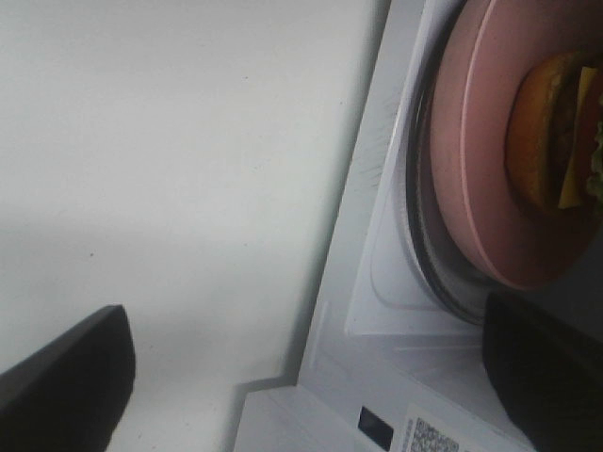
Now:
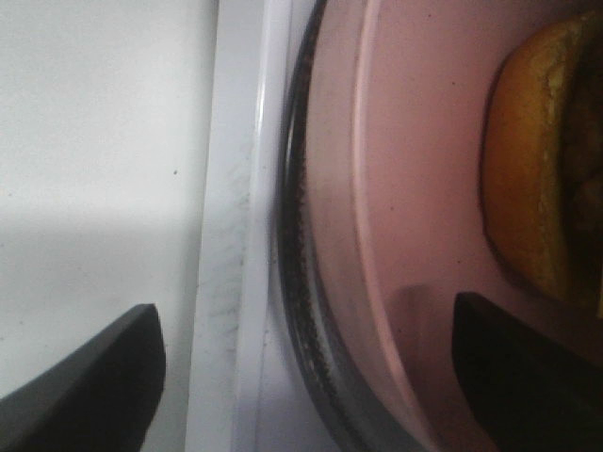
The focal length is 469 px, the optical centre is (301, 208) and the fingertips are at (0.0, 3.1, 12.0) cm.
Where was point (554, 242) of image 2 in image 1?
[541, 167]
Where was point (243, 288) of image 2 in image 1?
[387, 155]
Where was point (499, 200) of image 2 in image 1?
[515, 142]
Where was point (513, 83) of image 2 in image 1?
[532, 81]
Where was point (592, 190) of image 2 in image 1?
[565, 138]
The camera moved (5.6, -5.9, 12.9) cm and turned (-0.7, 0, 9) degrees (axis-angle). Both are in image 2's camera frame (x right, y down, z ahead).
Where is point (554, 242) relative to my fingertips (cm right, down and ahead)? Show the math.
Same point in image 1: (541, 167)
Lens distortion: small
With the camera's turn undone = (541, 167) rotated by (0.7, 0, -9) degrees = (532, 124)
Shift in y = 124 − 242 = -118 px
Pixels from centre = 124 − 208 = -84 px
Depth = (focal length × move down − pixels from centre × move ahead) / shift = (469 × (-5.9) − (-84) × 12.9) / (-118) = (-2767.1 − (-1083.6)) / (-118) = -1683.5 / (-118) = 14.3 cm
Right of the camera = (x − centre x) × depth / focal length = (554 − 301) × 14.3 / 469 = 7.7 cm
Down from the camera = (y − centre y) × depth / focal length = (242 − 208) × 14.3 / 469 = 1.0 cm
From the fingertips = (right, down, depth) − fingertips = (7.7, 1.0, 14.3) − (0.0, 3.1, 12.0) = (7.7, -2.1, 2.3) cm
Between the fingers? no
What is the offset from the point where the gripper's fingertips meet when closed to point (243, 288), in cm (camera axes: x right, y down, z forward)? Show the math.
Same point in image 1: (387, 155)
Lens distortion: small
With the camera's turn undone = (387, 155) rotated by (0.7, 0, -9) degrees = (377, 136)
Shift in y = 136 − 288 = -152 px
Pixels from centre = 136 − 208 = -72 px
Depth = (focal length × move down − pixels from centre × move ahead) / shift = (469 × (-5.9) − (-72) × 12.9) / (-152) = (-2767.1 − (-928.8)) / (-152) = -1838.3 / (-152) = 12.1 cm
Right of the camera = (x − centre x) × depth / focal length = (243 − 301) × 12.1 / 469 = -1.5 cm
Down from the camera = (y − centre y) × depth / focal length = (288 − 208) × 12.1 / 469 = 2.1 cm
From the fingertips = (right, down, depth) − fingertips = (-1.5, 2.1, 12.1) − (0.0, 3.1, 12.0) = (-1.5, -1.0, 0.1) cm
Between the fingers? yes
